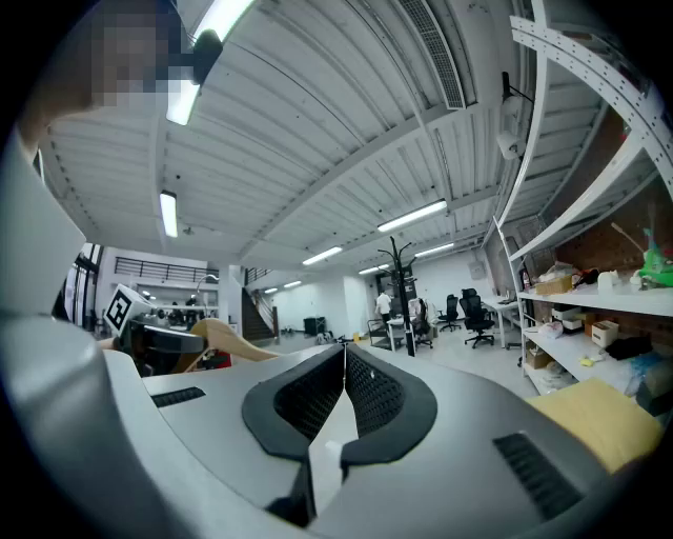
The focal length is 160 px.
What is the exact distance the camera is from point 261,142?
1.32 m

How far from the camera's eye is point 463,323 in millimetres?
4595

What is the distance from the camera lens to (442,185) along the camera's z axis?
7.229 feet

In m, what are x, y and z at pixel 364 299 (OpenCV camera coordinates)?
(0.848, 1.219, 5.930)

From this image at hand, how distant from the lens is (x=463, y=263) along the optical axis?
512.3cm

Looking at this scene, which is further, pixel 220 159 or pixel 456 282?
pixel 456 282

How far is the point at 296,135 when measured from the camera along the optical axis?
1328 mm

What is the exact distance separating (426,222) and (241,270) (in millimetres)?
6718

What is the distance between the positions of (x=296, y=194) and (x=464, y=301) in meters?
4.00

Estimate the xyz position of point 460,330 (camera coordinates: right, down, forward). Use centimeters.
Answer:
(358.1, 190.0, 398.3)

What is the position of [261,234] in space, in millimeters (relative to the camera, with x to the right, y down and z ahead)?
(-1667, -687, 3025)

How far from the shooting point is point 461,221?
3566 mm

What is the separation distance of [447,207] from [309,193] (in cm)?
236.1

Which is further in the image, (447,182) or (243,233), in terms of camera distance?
(243,233)

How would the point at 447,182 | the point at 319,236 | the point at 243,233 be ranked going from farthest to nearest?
the point at 319,236, the point at 243,233, the point at 447,182

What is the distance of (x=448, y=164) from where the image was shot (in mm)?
1790

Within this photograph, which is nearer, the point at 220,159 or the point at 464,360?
the point at 220,159

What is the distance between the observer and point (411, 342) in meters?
1.08

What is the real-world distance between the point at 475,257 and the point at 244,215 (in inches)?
279.62

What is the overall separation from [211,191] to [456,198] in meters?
4.21

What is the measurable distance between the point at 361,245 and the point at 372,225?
27.45 inches

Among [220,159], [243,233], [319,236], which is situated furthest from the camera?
[319,236]

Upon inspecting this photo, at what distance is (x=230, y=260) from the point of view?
3.73m
